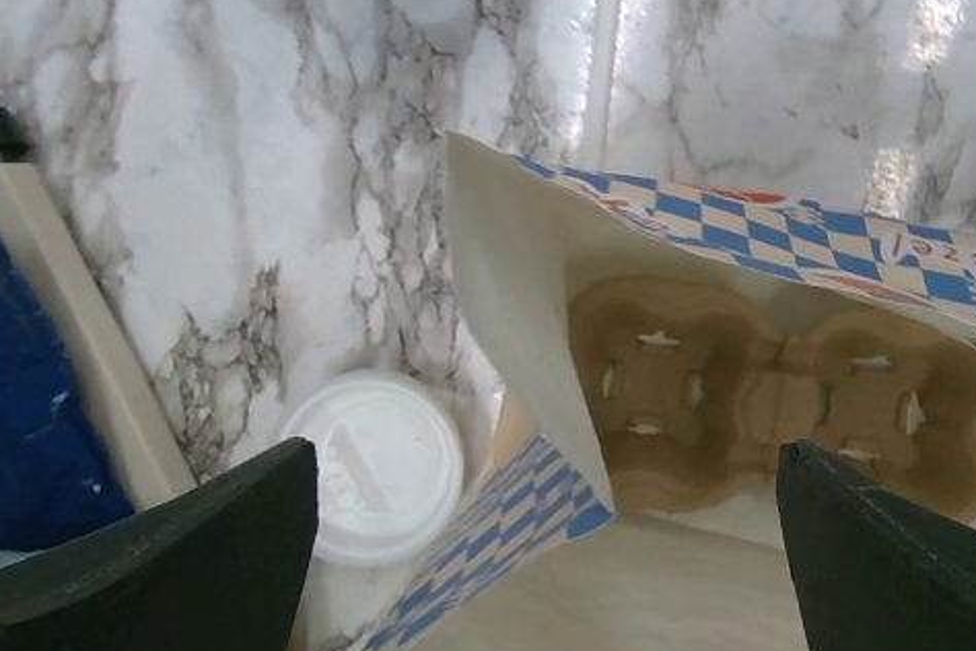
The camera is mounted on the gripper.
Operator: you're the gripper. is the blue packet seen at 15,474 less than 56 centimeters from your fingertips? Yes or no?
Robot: Yes
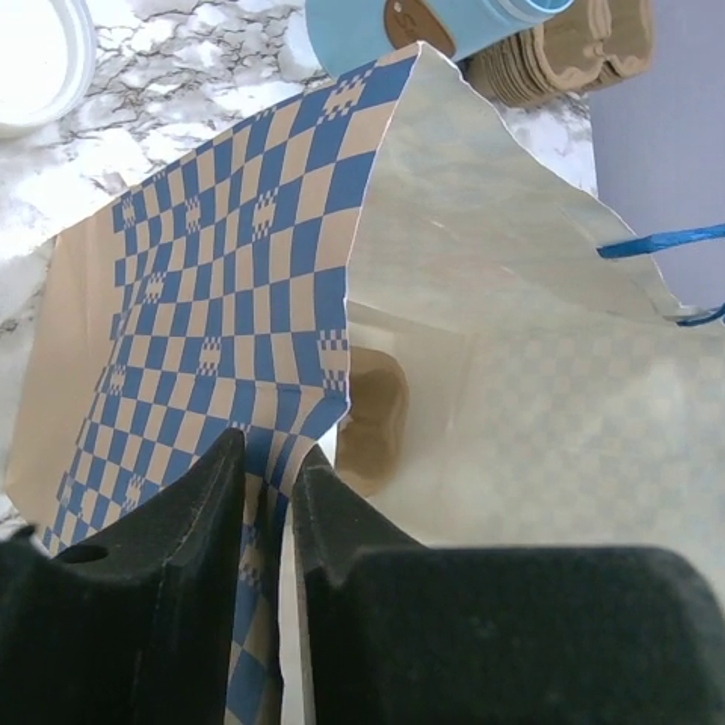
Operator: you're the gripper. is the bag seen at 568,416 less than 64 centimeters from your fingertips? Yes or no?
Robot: Yes
